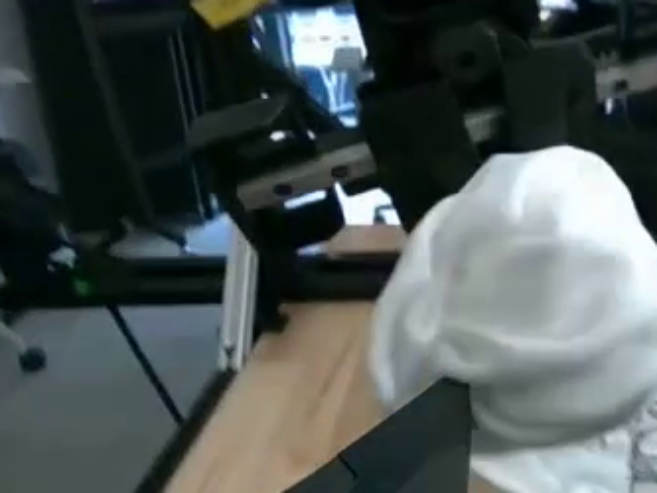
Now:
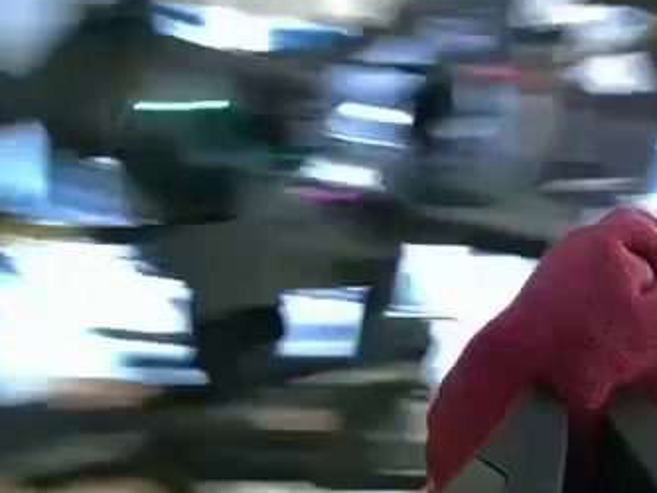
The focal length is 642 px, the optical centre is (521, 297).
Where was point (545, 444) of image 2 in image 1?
on the gripper
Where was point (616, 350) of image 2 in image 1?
moved
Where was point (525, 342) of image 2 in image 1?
moved
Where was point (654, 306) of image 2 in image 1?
moved
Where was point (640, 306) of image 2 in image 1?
moved
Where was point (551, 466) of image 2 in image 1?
on the gripper
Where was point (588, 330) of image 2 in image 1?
moved
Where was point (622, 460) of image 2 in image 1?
on the gripper
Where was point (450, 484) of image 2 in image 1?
on the gripper
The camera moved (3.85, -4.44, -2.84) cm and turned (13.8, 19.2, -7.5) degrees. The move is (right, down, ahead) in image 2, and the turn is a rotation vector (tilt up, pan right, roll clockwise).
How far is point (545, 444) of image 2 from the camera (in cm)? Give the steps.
In image 1: it moves with the camera, so can't triangulate
Depth by eye: about 7.8 cm
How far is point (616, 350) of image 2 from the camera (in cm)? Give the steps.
In image 1: it moved, so can't triangulate
Depth by eye: about 9.5 cm
